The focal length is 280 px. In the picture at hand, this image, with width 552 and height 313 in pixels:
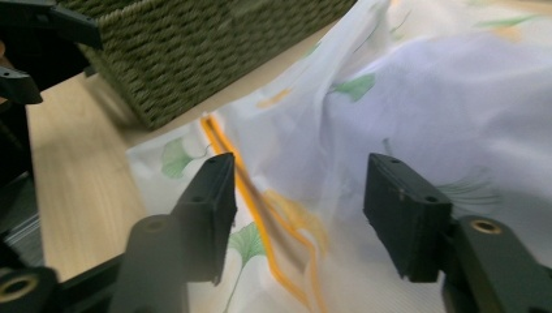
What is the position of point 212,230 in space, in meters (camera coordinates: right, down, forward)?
(-0.016, 0.019, 0.074)

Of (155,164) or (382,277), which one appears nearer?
(382,277)

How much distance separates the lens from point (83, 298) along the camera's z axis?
0.062 metres

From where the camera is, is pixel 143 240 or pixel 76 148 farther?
pixel 76 148

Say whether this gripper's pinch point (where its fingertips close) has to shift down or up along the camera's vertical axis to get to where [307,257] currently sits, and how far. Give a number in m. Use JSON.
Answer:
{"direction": "down", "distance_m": 0.061}

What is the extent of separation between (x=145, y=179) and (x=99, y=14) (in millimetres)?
339

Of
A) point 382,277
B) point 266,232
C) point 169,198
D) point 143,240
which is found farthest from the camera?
point 169,198

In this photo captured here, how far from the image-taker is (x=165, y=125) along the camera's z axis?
333mm

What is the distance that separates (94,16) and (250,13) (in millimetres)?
281

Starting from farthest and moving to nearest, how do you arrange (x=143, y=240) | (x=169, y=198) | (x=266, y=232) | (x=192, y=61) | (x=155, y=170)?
1. (x=192, y=61)
2. (x=155, y=170)
3. (x=169, y=198)
4. (x=266, y=232)
5. (x=143, y=240)

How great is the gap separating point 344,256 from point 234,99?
0.227m

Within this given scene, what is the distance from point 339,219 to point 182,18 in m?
0.256

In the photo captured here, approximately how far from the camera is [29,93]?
187 mm

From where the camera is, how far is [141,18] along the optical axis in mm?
273

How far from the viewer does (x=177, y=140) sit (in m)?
0.304

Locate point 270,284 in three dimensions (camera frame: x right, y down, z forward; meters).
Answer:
(-0.003, 0.082, 0.179)

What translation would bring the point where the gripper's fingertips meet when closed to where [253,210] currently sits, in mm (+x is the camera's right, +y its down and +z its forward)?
(-26, 36, 106)

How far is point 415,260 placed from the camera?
7.0 cm

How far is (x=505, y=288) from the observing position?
4.7 centimetres

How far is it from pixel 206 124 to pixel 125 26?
4.68 inches

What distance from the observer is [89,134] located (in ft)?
1.170

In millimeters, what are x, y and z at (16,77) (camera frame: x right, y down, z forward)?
(-165, -50, 179)

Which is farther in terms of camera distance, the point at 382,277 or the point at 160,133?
the point at 160,133

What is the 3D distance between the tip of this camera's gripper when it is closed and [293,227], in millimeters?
99

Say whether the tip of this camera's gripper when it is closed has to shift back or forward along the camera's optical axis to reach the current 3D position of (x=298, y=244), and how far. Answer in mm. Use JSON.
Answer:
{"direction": "forward", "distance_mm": 82}

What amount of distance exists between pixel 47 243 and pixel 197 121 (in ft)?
0.580

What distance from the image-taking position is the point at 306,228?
198 millimetres
